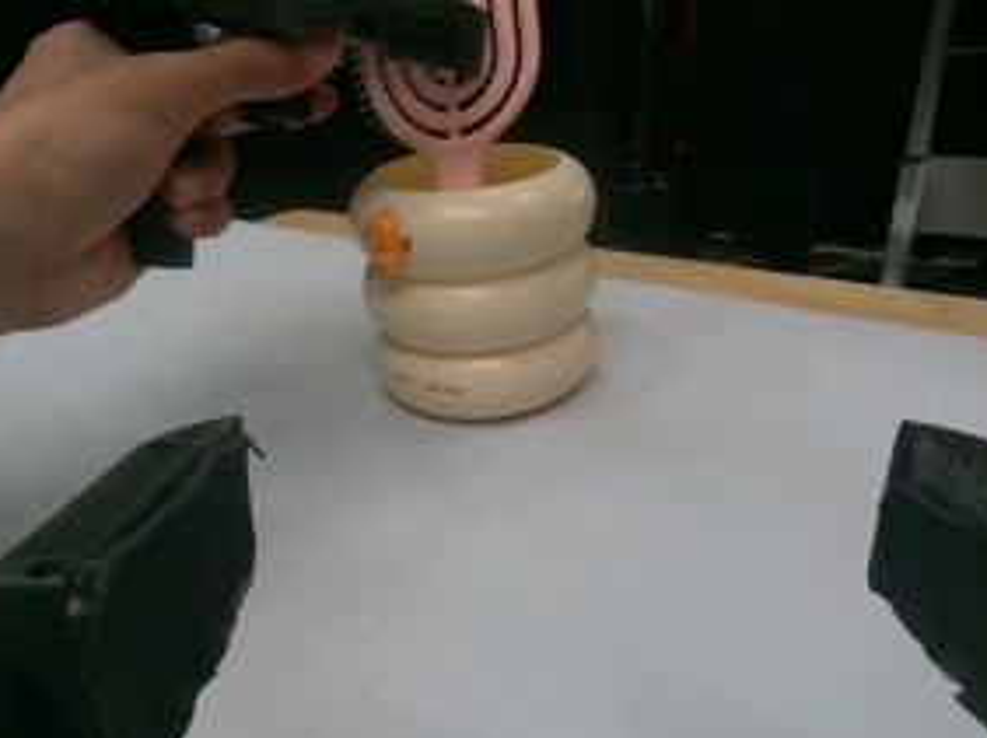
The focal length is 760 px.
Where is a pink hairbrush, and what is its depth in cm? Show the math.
Position in the image: (446, 113)
Edges: (391, 128), (537, 69)
Apparent span = √((537 − 391)² + (128 − 69)²) = 157 px
Real span ≈ 6.2 cm
Distance from the camera = focal length × real span / apparent span = 760 × 6.2 / 157 = 30.0 cm
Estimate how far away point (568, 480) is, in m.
0.289
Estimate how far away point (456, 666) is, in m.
0.218
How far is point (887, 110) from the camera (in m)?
1.666
